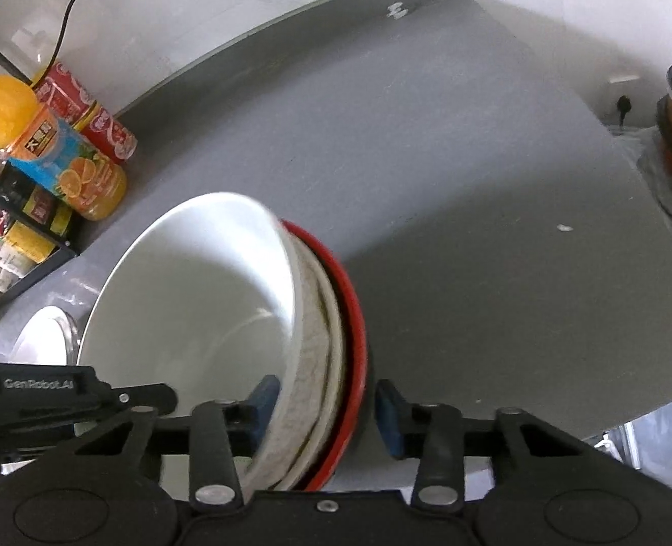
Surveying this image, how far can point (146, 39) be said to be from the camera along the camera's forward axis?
399 mm

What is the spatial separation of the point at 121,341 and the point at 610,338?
28.1cm

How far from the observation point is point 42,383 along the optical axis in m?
0.114

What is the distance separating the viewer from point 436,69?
12.89 inches

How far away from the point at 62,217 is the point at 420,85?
47.7cm

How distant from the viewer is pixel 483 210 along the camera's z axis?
9.62 inches

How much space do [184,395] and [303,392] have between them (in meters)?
0.120

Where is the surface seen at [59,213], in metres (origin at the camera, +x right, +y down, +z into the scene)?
(-0.379, -0.089, 0.411)

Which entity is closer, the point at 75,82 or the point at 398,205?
the point at 398,205

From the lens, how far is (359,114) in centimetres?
33.2

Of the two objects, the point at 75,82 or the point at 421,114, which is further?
the point at 75,82

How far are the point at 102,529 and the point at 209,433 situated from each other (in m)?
0.037

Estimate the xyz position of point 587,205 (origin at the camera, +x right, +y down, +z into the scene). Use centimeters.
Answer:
(17.4, -5.0, 21.6)

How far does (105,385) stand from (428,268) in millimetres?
200

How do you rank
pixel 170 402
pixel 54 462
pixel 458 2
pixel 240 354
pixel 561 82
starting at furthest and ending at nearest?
pixel 458 2 → pixel 561 82 → pixel 240 354 → pixel 170 402 → pixel 54 462

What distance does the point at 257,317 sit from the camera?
200 millimetres

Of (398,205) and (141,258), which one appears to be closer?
(141,258)

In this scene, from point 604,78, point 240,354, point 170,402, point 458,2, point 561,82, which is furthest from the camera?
point 604,78

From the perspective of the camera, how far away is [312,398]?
110 mm

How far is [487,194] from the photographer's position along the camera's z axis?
249 mm

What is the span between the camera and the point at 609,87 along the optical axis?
525 mm

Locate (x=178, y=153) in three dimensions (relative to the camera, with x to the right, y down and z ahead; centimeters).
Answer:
(-19.6, -15.2, 42.7)

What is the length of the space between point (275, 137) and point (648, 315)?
356 mm
